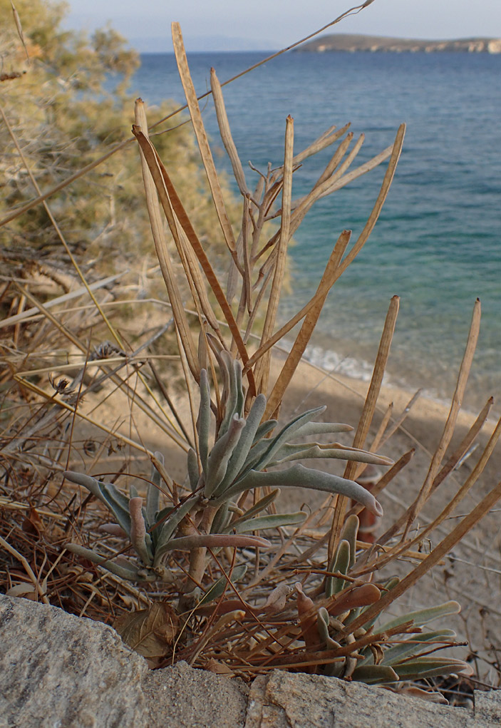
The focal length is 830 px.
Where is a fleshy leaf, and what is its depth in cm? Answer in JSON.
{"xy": [307, 481], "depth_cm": 38.2}
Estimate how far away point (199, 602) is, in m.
0.453
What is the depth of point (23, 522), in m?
0.527
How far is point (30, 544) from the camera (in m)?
0.519
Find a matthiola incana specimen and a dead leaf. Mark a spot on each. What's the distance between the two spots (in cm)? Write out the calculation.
Matthiola incana specimen: at (221, 484), depth ≈ 40.9 cm
Dead leaf: at (149, 629), depth ≈ 43.7 cm
Offset across the image ≈ 9.0 cm
Depth offset = 43.7 - 40.9 = 2.8 cm
Straight-line distance = √(offset across the image² + depth offset²) = √(9.0² + 2.8²) = 9.4 cm
